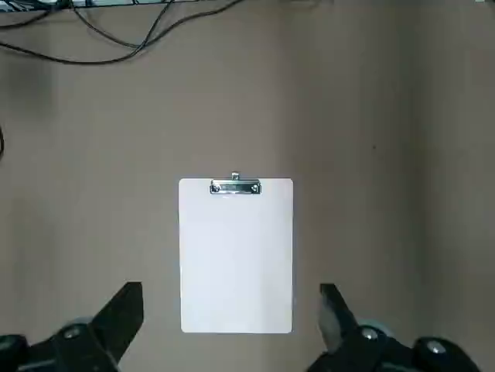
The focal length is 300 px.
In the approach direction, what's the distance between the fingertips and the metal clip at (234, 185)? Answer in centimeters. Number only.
43.5

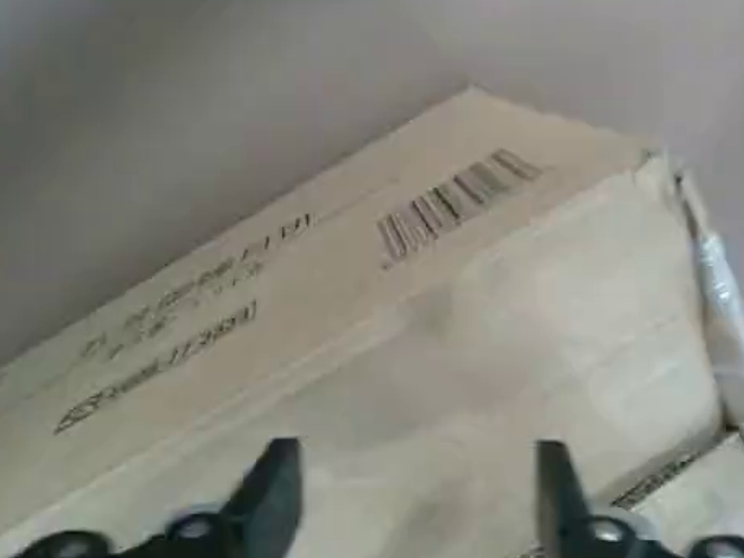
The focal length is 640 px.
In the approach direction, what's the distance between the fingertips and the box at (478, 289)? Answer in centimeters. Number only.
1.0

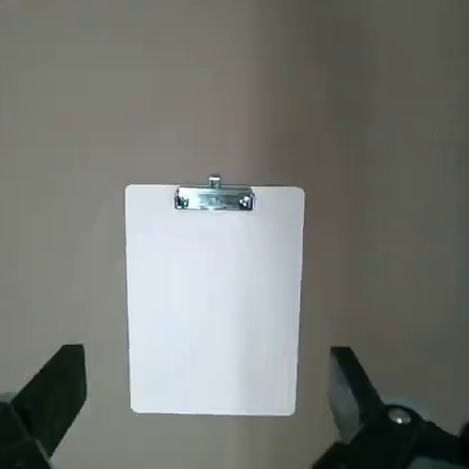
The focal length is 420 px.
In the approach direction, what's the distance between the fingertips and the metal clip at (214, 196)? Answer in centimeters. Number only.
36.7

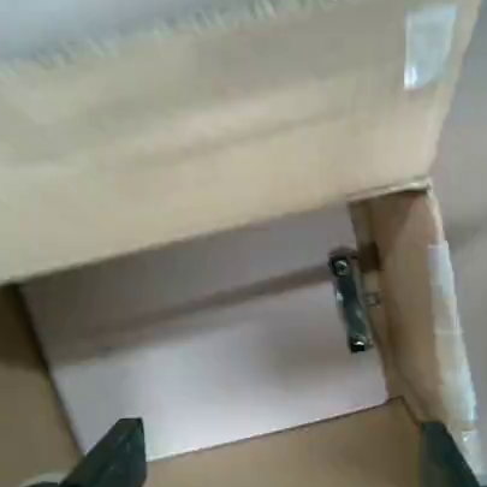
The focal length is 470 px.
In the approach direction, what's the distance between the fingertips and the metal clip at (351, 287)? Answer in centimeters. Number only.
22.0

